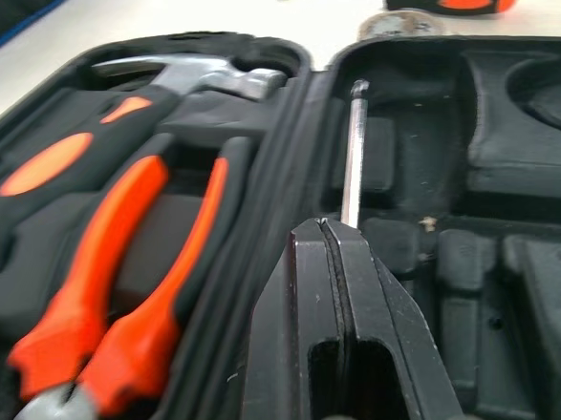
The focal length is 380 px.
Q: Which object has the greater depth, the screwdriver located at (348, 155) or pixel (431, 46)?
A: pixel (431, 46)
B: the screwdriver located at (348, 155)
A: A
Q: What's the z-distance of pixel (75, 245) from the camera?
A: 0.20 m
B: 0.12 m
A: B
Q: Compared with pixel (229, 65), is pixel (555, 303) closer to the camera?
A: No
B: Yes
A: B
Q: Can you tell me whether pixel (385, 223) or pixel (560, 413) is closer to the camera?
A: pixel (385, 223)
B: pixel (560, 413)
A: B
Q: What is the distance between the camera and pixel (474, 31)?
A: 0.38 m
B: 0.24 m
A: B
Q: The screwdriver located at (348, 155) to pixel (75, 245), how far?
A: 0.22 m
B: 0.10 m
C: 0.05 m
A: B
